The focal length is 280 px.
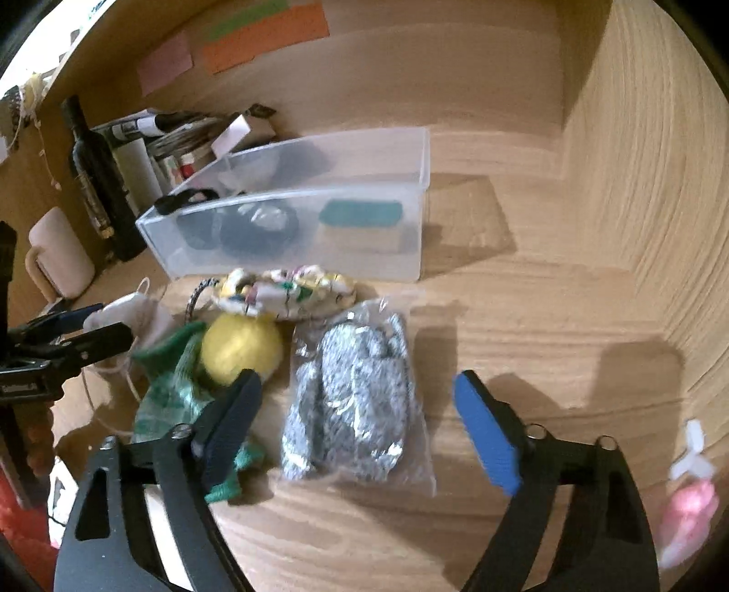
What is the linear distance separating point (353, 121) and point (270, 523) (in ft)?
1.433

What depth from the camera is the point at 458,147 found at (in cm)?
33.5

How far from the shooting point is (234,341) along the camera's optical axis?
0.128m

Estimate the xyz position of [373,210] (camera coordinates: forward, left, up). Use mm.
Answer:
(154, -9, 52)

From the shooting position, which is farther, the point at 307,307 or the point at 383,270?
the point at 383,270

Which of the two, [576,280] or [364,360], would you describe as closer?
[364,360]

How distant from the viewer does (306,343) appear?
0.143 metres

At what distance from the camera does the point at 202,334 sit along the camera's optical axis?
0.149 metres

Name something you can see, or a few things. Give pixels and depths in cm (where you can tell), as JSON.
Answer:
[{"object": "green cloth", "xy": [169, 396], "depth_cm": 12.2}, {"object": "clear plastic bin", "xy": [422, 150]}, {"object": "green-and-yellow sponge", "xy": [360, 214], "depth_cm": 15.9}, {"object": "floral scrunchie", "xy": [287, 294], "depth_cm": 13.5}, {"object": "cream mug", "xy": [59, 255]}, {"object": "yellow ball", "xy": [242, 349], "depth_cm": 12.7}]

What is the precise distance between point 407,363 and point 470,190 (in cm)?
24.3

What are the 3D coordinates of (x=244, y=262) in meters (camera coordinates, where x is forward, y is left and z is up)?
(0.214, 0.092, 0.032)

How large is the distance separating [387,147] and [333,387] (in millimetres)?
244

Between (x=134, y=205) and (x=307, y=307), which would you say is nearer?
(x=307, y=307)

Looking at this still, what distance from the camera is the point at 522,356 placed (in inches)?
5.35

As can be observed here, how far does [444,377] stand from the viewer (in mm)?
138

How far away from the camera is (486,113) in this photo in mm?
285

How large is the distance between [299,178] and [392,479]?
31.1cm

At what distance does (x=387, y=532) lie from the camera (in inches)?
3.49
